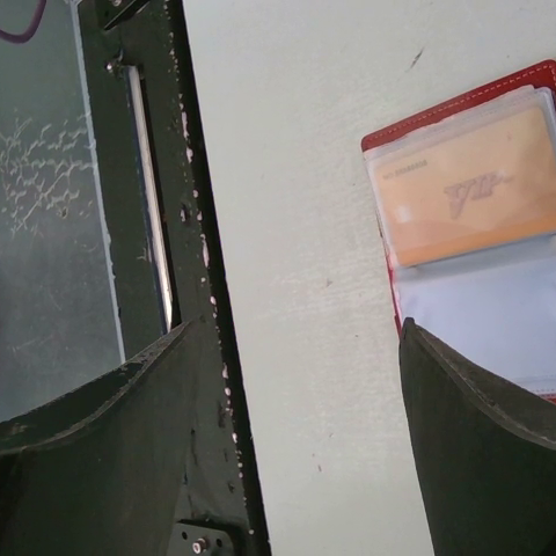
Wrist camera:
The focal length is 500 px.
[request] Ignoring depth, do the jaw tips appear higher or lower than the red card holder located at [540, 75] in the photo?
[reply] lower
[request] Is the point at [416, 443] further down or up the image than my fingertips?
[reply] down
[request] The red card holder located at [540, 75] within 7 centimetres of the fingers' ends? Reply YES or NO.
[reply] NO
